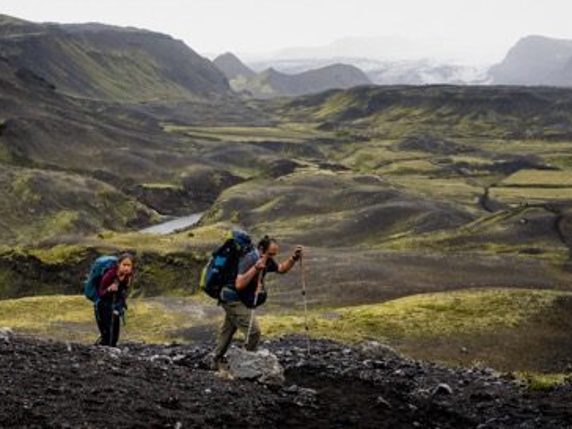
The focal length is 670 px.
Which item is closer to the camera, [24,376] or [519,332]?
[24,376]

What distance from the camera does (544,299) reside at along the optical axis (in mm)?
40193

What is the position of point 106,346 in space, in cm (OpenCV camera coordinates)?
(-508, 373, 1858)

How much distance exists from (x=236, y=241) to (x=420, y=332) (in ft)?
68.6

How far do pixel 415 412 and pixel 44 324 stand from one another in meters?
27.2

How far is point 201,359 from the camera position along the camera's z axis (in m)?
19.2

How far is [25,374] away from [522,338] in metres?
28.0

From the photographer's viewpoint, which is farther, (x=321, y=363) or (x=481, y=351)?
(x=481, y=351)

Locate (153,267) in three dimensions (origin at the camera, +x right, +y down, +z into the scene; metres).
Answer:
(-12.11, 4.88, 60.55)

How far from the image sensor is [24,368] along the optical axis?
13224 millimetres

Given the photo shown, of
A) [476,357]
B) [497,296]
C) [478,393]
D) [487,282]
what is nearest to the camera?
[478,393]

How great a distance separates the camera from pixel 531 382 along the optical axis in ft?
56.9

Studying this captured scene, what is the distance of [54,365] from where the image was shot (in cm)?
1389

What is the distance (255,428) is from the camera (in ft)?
40.7

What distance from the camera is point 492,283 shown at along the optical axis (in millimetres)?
55461

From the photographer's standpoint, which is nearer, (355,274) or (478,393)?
(478,393)

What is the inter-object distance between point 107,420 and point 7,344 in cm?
560

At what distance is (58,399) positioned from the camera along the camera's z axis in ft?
38.2

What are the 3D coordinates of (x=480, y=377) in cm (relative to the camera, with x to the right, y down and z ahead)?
(521, 443, 1880)

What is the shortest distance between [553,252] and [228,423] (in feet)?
223

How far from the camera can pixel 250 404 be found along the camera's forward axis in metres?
13.7

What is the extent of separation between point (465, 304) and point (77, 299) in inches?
975

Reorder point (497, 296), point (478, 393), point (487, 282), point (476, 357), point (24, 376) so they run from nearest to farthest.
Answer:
point (24, 376), point (478, 393), point (476, 357), point (497, 296), point (487, 282)
